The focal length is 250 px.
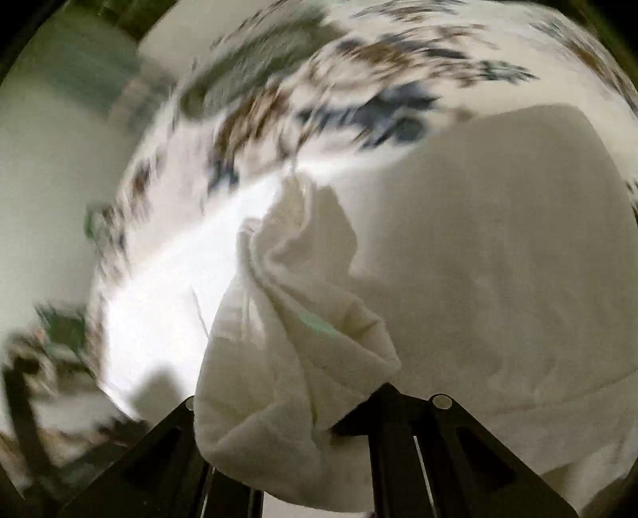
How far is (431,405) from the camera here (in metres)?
0.070

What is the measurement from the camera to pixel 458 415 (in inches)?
2.43

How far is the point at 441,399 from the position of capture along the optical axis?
7.3cm

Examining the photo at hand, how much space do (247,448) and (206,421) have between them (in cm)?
1.6

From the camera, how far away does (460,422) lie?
0.058m

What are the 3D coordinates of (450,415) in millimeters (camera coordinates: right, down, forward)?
(45, 49, 63)

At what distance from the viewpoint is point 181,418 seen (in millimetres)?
60

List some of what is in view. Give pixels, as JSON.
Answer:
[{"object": "white pants", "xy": [295, 318]}]

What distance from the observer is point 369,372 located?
8.0cm

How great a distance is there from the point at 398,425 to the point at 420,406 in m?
0.017

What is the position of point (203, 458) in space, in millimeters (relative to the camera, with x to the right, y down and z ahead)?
(-31, 52, 47)

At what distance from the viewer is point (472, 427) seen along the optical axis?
53 millimetres

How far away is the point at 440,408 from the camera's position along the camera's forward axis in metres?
0.068
